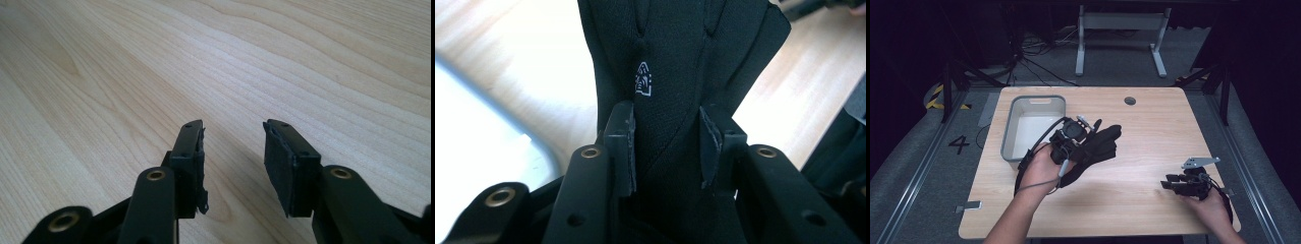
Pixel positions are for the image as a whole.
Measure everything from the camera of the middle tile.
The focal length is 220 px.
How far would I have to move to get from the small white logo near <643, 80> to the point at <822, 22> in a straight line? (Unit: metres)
0.353 metres.

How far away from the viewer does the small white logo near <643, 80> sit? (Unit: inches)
3.6 inches.

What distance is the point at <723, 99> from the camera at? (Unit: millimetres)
104 millimetres.

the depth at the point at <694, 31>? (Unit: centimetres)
9.0 centimetres.

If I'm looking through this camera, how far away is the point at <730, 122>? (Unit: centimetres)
8.5 centimetres.

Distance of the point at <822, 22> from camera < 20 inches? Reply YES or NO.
YES.

